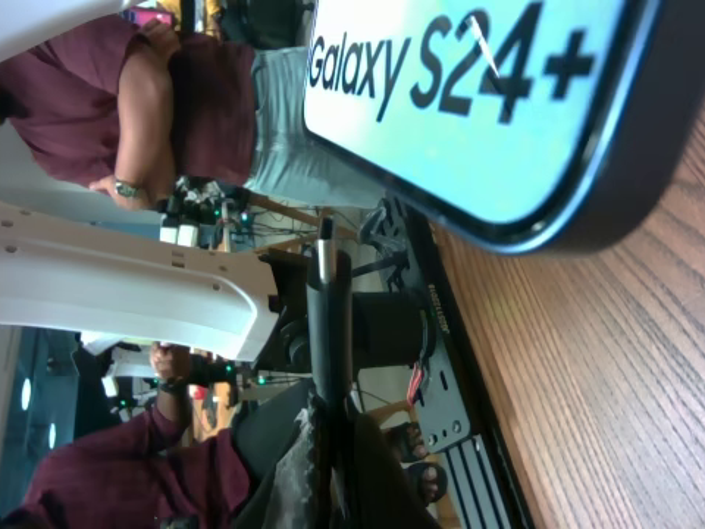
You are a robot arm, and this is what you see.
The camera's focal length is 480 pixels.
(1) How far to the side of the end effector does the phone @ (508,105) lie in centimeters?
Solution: right by 1.2 centimeters
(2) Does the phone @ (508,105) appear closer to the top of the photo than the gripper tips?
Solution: yes
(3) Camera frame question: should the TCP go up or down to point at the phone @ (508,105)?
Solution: up
